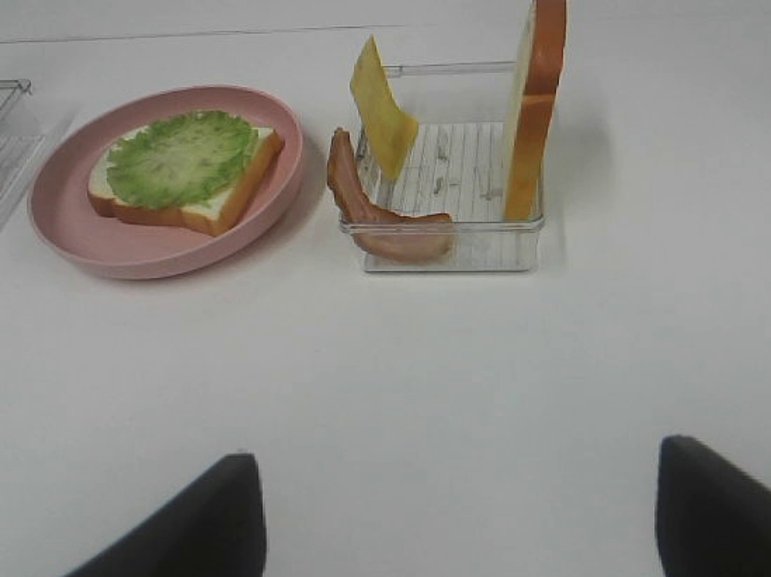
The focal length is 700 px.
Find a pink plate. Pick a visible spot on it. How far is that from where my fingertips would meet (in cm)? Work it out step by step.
Where the fingertips would meet: at (450, 494), depth ≈ 12.0 cm
Pink plate: at (114, 249), depth ≈ 50.4 cm
Ahead = object depth - fingertip depth = 50.4 - 12.0 = 38.4 cm
Right of the fingertips ≈ -23.9 cm
Down from the fingertips ≈ -7.6 cm
Straight-line distance = sqrt(ahead^2 + right^2 + down^2) = sqrt(38.4^2 + (-23.9)^2 + (-7.6)^2) = 45.9 cm
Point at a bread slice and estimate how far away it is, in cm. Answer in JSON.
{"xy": [211, 218], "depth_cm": 49.0}
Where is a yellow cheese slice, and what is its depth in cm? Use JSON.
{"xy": [391, 132], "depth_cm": 54.3}
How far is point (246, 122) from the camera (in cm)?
55.1
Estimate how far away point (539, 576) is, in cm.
34.3
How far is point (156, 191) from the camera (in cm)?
50.5
